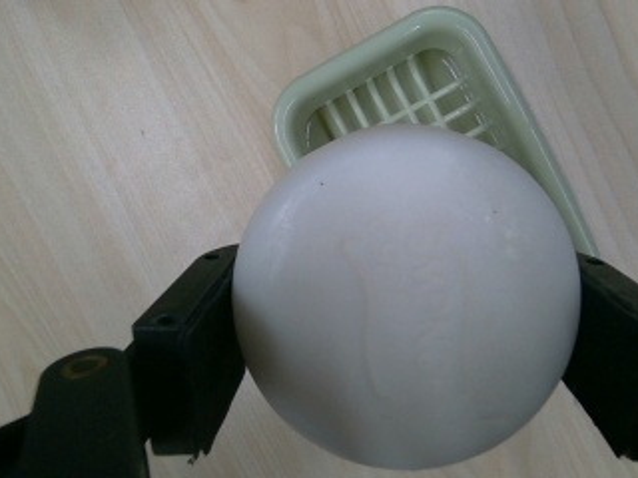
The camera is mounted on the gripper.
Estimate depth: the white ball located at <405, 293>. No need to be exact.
7 centimeters

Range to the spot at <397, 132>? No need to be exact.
8 centimeters

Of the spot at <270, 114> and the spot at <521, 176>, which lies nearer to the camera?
the spot at <521, 176>

